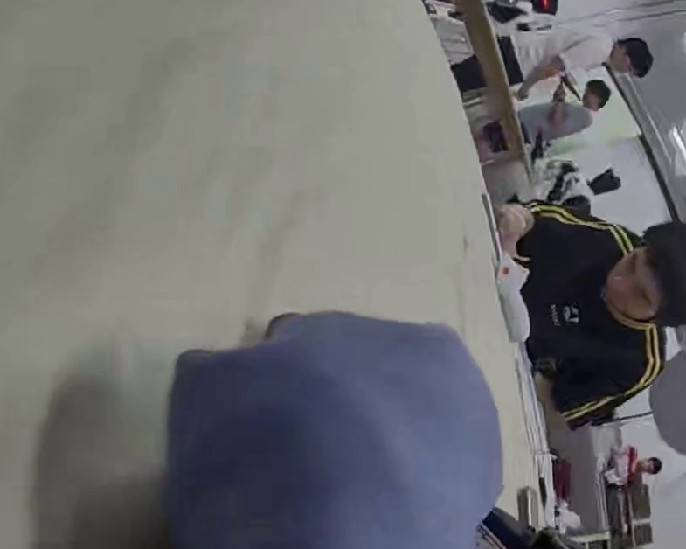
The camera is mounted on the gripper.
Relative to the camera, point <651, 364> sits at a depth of one hundred two centimetres.
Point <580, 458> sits three hundred thirty-three centimetres from the camera.
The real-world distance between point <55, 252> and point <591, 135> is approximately five hundred thirty-one centimetres.
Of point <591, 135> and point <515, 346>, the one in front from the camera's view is point <515, 346>.
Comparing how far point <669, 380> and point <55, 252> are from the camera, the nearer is point <55, 252>.
